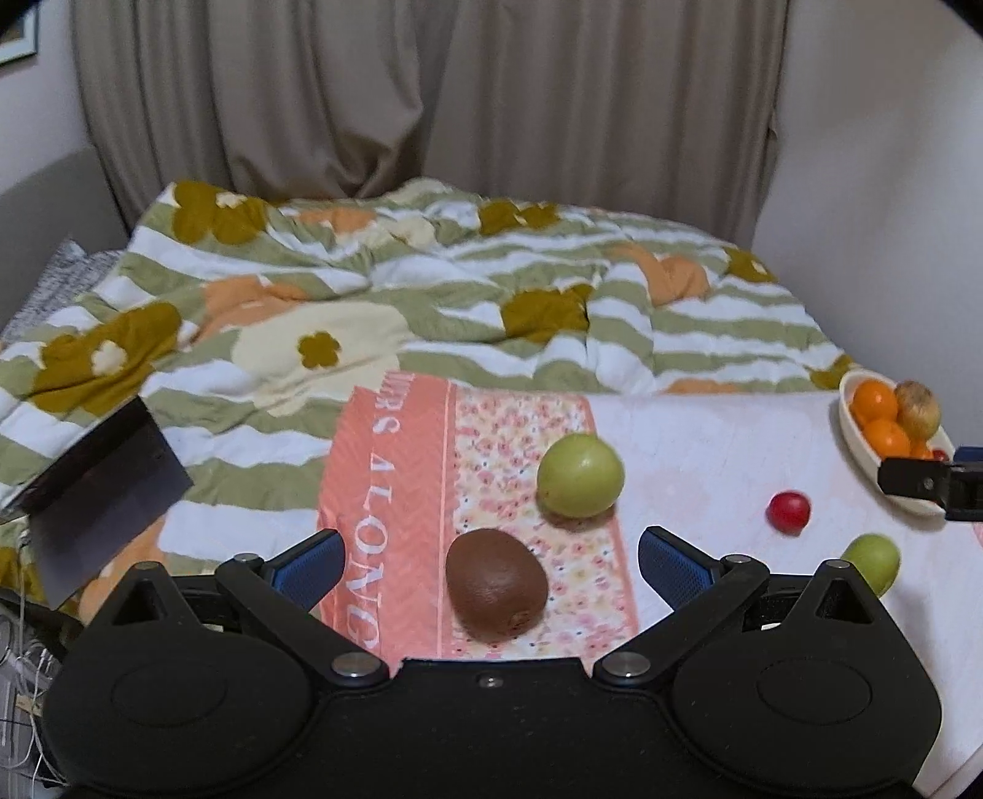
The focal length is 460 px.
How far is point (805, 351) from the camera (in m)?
0.784
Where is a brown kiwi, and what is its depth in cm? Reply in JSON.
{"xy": [496, 581], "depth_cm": 22.0}
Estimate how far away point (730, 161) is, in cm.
116.9
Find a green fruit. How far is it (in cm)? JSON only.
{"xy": [579, 474], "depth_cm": 26.8}
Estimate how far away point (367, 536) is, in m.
0.265
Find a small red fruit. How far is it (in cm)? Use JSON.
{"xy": [788, 511], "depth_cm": 27.8}
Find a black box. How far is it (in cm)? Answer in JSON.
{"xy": [99, 486], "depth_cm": 48.0}
